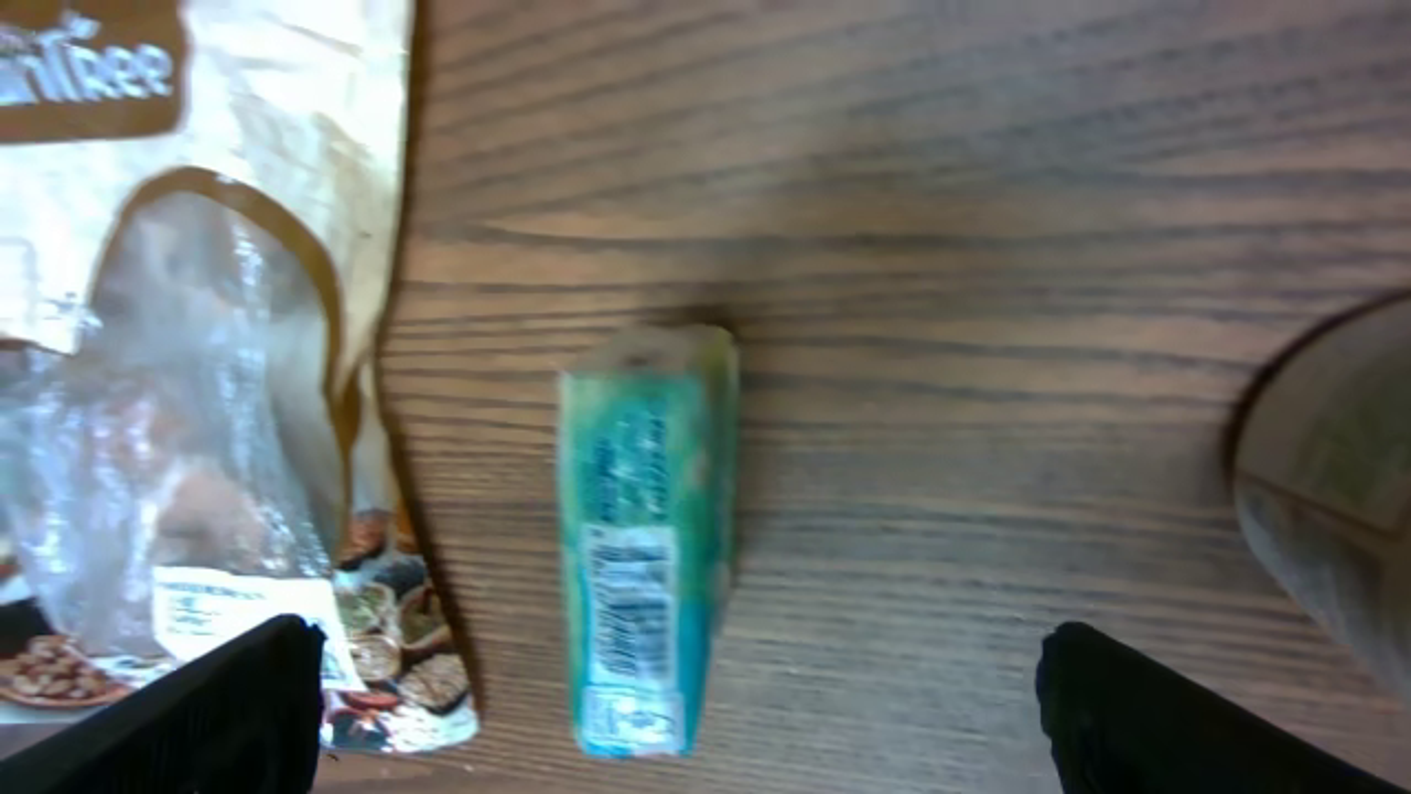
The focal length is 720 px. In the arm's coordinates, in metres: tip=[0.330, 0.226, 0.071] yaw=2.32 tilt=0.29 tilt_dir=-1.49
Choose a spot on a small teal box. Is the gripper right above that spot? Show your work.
Small teal box: at (640, 530)
Where the gripper would land: (774, 462)
Gap right in the image ≈ -0.016 m
Gap up in the image ≈ 0.004 m
Image right, in the arm's axes = (cos(yaw), sin(yaw)) = (cos(2.32), sin(2.32)) = (-0.681, 0.732)
Image up, in the arm's axes = (-sin(yaw), cos(yaw)) = (-0.732, -0.681)
Move = gap right · image right + gap up · image up = -0.016 · (-0.681, 0.732) + 0.004 · (-0.732, -0.681) = (0.008, -0.014) m
New position = tip + move = (0.330, 0.226) + (0.008, -0.014) = (0.338, 0.212) m
Length of the move = √(0.008² + (-0.014)²) = 0.016 m
Lined up (within 0.02 m)? 0.016 < 0.02, so yes
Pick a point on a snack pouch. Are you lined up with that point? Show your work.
Snack pouch: at (199, 329)
Where the gripper would land: (774, 462)
Gap right in the image ≈ -0.131 m
Gap up in the image ≈ 0.029 m
Image right, in the arm's axes = (cos(yaw), sin(yaw)) = (cos(2.32), sin(2.32)) = (-0.681, 0.732)
Image up, in the arm's axes = (-sin(yaw), cos(yaw)) = (-0.732, -0.681)
Move = gap right · image right + gap up · image up = -0.131 · (-0.681, 0.732) + 0.029 · (-0.732, -0.681) = (0.068, -0.116) m
New position = tip + move = (0.330, 0.226) + (0.068, -0.116) = (0.398, 0.110) m
Length of the move = √(0.068² + (-0.116)²) = 0.134 m
Lined up (within 0.02 m)? 0.134 ≥ 0.02, so no
